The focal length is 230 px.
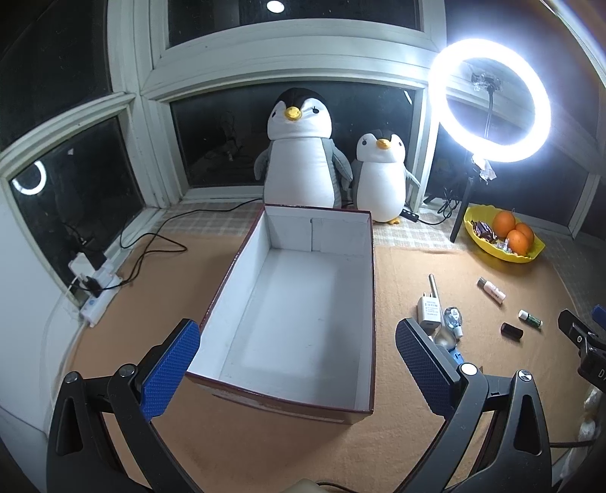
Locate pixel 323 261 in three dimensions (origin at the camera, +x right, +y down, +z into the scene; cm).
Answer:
(4.6, 1.8, 43.8)

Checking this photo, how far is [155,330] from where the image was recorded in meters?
0.330

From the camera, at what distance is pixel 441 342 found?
292 mm

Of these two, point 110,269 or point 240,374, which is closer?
point 240,374

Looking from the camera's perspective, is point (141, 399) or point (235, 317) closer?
point (141, 399)

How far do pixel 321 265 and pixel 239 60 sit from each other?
0.465 metres

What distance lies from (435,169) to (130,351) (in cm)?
77.7

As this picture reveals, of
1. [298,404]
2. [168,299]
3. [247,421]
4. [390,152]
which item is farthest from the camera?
[390,152]

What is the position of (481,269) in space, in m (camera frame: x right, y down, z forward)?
(0.403, 0.038, 0.397)

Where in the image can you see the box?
(363, 303)

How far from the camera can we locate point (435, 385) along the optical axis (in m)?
0.065

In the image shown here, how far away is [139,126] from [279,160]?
0.419 m

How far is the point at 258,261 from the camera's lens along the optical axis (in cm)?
40.2

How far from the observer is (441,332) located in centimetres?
30.6

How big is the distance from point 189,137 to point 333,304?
584 millimetres

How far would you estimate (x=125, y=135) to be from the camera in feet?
1.452

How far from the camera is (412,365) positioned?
86 mm

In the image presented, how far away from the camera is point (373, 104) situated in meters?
0.445
